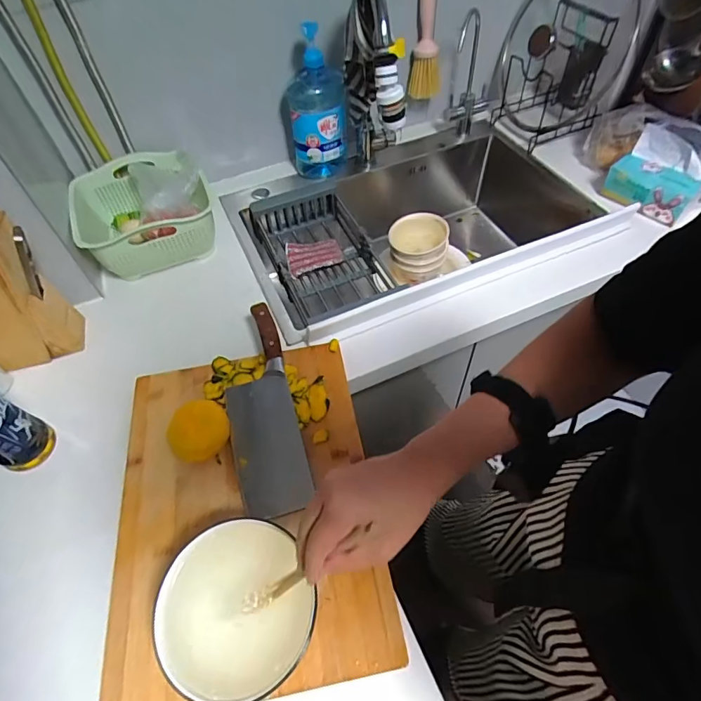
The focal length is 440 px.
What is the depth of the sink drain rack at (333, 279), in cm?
92.0
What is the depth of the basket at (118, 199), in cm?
80.7
